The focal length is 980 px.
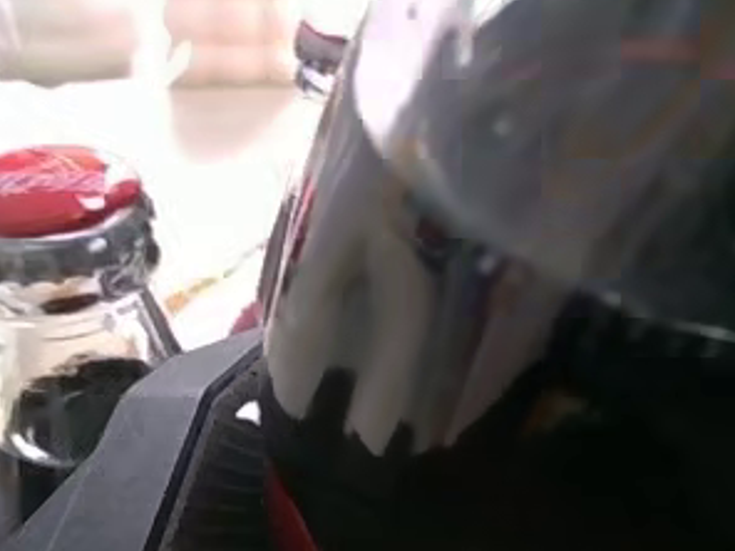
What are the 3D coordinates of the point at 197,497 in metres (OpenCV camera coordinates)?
(-0.012, 0.016, 0.070)

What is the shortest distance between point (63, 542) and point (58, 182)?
0.320 ft

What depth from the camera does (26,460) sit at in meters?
0.165

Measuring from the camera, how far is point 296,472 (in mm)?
69

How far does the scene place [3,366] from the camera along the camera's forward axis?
0.162 meters

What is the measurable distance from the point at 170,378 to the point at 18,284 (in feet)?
0.257

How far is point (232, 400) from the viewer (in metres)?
0.078

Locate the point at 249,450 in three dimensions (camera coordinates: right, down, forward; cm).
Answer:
(-0.9, 1.4, 7.8)

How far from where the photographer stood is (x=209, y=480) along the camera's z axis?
0.072 metres

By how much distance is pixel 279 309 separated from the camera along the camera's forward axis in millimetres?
70

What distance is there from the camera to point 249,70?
1.985 feet

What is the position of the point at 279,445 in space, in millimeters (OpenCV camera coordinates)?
(-6, 12, 71)

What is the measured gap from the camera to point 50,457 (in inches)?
6.42

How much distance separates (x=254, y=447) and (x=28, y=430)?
9.6cm

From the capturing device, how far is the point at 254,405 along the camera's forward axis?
0.265ft
